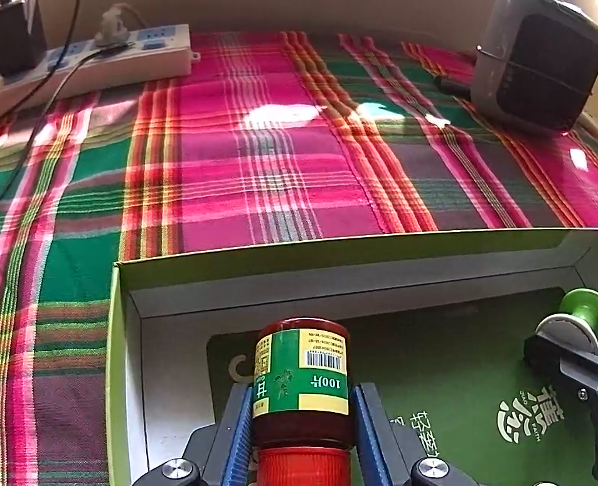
[request] Is it the green printed insert @ column 427, row 370 or point column 319, row 9 that's closer to the camera?
[reply] The green printed insert @ column 427, row 370
[request] The red pill bottle @ column 301, row 389 — depth?
[reply] 3.9 inches
[request] Is it the case that point column 398, row 148 is closer to the camera than the open box @ column 351, row 251?
[reply] No
[request] Give me the range from the camera to point column 243, row 175.
[reply] 8.1 inches
[request] How far into the scene is point column 7, row 96, counting from the camera?
[reply] 9.1 inches
[request] In this image, which is closer: point column 343, row 141 or point column 304, row 457?
[reply] Point column 304, row 457
